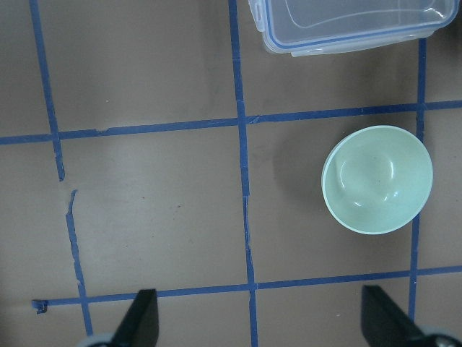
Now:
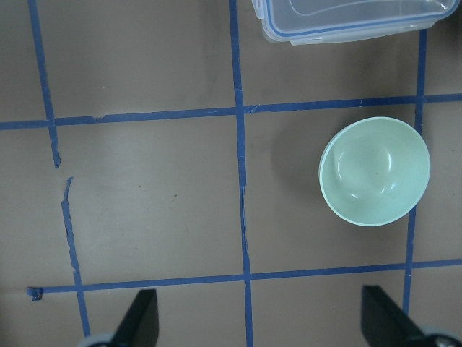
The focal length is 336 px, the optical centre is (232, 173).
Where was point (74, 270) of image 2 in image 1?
[79, 282]
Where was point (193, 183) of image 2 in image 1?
[197, 194]
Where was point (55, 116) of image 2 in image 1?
[59, 130]
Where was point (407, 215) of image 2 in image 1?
[411, 223]
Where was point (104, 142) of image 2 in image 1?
[107, 154]
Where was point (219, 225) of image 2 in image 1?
[223, 235]
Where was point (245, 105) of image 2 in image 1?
[247, 115]
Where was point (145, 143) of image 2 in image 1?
[148, 155]
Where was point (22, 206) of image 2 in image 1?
[26, 219]
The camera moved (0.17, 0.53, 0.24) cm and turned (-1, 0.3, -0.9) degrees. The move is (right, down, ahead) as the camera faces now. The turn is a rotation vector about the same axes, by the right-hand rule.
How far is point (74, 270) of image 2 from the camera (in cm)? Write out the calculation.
Match in image 1: (79, 282)
Lens distortion: small
Without the rotation = (79, 282) rotated by (1, -0.3, 0.9) degrees = (76, 273)
Shift in y = 273 − 270 = 3 px, too small to triangulate
Depth by eye ≈ 48.1 cm
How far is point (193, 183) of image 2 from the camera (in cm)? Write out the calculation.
Match in image 1: (197, 194)
Lens distortion: small
Without the rotation = (197, 194) rotated by (1, -0.3, 0.9) degrees = (195, 188)
Shift in y = 188 − 183 = 5 px, too small to triangulate
Depth by eye ≈ 45.7 cm
